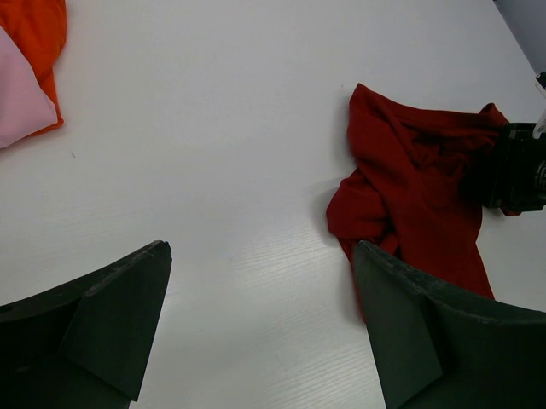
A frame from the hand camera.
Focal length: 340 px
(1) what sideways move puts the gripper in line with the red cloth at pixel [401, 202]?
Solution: 155 mm to the right
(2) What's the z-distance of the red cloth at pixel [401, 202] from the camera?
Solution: 392 mm
